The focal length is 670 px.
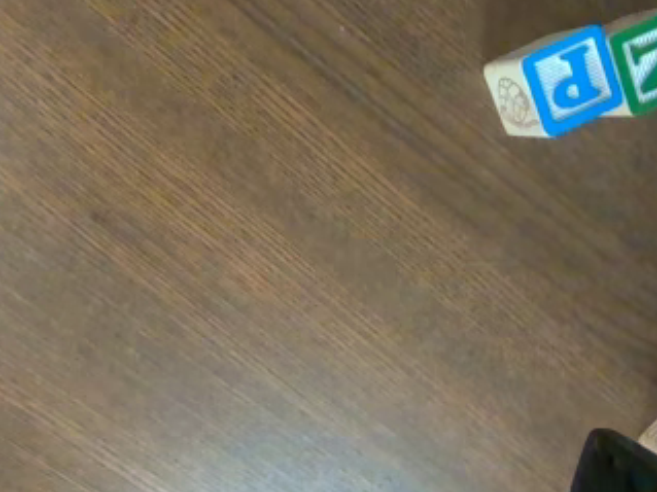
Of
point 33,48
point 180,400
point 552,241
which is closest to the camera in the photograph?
point 33,48

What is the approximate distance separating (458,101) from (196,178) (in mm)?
106

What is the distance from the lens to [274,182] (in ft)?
0.868

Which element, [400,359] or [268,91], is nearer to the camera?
[268,91]

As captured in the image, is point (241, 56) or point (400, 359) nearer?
point (241, 56)

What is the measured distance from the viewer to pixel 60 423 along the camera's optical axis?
0.864ft

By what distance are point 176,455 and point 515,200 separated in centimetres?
17.5

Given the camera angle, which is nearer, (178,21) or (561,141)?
(178,21)

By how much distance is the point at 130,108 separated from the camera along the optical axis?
0.247m

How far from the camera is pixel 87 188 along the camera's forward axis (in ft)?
0.817

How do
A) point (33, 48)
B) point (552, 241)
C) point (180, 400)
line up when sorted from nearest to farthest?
point (33, 48) < point (180, 400) < point (552, 241)

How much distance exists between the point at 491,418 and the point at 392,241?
9.1cm

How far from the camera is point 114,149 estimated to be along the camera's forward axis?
0.816ft

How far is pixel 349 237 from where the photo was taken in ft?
0.903

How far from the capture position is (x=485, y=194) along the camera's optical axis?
11.19 inches

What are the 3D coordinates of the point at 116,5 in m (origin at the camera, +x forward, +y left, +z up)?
(0.240, 0.079, 0.090)

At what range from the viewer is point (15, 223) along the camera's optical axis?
0.245 m

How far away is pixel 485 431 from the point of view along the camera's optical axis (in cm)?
30.4

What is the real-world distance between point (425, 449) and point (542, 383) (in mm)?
57

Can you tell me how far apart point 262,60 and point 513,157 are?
4.23 inches

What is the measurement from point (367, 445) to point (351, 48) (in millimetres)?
165

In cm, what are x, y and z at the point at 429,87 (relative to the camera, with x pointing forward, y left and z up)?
(27.1, -3.8, 6.2)

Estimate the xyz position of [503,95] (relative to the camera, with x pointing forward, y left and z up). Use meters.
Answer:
(0.267, -0.064, 0.056)
